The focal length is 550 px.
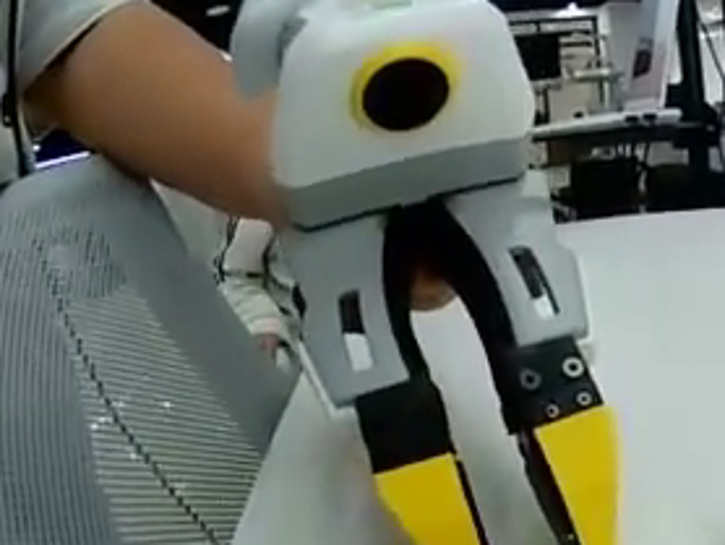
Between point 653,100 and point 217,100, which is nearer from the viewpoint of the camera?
point 217,100

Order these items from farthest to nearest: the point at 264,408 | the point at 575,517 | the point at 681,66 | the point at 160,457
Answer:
the point at 681,66
the point at 264,408
the point at 160,457
the point at 575,517

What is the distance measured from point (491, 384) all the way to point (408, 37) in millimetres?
193

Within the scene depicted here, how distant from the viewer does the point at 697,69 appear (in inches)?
27.38

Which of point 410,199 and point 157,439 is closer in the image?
point 410,199

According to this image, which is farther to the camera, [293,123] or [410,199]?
[410,199]

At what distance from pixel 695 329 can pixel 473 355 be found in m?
0.131

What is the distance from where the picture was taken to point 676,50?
0.680m

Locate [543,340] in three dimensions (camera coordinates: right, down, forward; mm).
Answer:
(48, 18, 141)

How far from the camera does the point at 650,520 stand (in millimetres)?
150

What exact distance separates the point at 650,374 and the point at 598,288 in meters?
0.142

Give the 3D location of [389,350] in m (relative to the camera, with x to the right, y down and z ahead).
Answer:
(0.007, 0.021, 0.148)

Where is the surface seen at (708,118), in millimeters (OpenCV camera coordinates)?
(469, -255, 679)

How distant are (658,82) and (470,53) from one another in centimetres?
71.8

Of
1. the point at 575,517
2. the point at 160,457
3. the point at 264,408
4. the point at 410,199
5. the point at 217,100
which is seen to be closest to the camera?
the point at 575,517

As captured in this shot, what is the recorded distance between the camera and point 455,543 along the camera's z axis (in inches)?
4.54

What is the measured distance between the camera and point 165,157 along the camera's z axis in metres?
0.302

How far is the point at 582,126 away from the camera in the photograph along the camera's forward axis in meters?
0.710

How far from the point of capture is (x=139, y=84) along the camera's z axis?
296 mm

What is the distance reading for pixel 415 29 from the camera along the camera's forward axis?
13.1 cm

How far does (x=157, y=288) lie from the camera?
30.5 centimetres

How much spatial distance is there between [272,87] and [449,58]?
0.055 meters

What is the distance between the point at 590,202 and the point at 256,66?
3.249 meters
